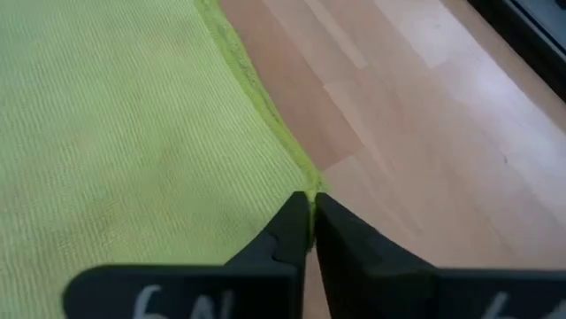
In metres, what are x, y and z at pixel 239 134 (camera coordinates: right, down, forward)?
(-0.026, -0.016, 0.174)

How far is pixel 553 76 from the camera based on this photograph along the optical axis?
254mm

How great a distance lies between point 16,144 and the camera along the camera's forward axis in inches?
5.83

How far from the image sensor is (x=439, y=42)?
25.7 centimetres

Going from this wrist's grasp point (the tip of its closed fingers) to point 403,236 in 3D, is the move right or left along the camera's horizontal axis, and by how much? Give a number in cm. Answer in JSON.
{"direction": "right", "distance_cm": 6.5}

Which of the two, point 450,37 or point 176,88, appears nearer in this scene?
point 176,88

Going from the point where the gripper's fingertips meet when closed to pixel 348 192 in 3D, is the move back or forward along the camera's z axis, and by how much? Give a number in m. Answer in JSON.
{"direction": "forward", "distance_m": 0.072}

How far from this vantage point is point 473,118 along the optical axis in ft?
0.752

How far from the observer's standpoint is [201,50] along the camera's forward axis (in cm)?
19.6

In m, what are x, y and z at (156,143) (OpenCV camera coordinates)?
(-0.071, -0.010, 0.161)

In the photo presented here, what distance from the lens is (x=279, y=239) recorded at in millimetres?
68

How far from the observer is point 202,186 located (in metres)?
0.154

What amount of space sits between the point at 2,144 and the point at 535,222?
13.17 inches

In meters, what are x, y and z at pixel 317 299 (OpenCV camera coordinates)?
(0.018, 0.075, 0.153)

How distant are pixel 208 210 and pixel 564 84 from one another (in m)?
0.317

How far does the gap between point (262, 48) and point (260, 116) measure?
6.2cm

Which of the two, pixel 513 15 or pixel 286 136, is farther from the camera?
pixel 513 15

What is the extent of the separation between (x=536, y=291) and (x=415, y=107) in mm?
206

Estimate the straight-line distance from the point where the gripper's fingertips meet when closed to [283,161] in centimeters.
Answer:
6.5

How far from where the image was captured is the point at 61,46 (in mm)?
175

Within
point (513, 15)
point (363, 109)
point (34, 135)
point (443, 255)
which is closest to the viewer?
point (34, 135)

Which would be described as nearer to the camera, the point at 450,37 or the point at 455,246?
the point at 455,246

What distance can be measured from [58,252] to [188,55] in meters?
0.135

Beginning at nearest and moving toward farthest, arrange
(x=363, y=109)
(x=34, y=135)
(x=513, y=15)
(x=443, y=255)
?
1. (x=34, y=135)
2. (x=443, y=255)
3. (x=363, y=109)
4. (x=513, y=15)

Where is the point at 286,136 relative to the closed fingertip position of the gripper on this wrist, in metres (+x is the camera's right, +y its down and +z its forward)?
(-0.008, -0.034, 0.074)

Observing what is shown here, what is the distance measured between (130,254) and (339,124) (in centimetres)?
14.7

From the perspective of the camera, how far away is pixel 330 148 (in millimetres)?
191
